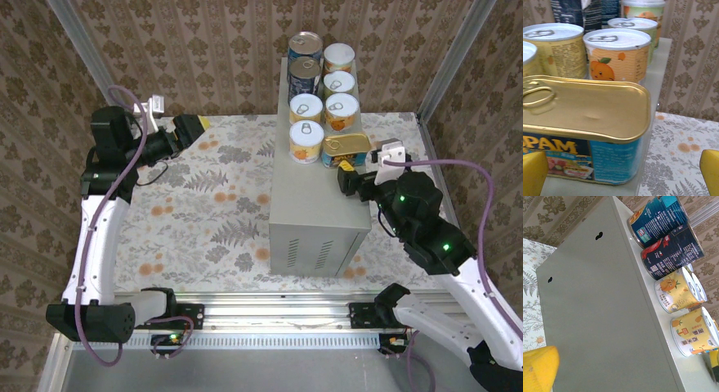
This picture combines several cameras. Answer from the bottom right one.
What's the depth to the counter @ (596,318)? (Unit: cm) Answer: The camera is 34.7 cm from the counter @ (596,318).
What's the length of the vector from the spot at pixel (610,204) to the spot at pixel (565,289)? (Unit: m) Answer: The distance is about 0.234 m.
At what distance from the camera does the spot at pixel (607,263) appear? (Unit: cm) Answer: Its depth is about 34.2 cm.
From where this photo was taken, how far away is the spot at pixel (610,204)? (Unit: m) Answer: I'd estimate 0.354 m.
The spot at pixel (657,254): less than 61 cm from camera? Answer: yes
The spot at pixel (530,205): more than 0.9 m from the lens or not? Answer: no
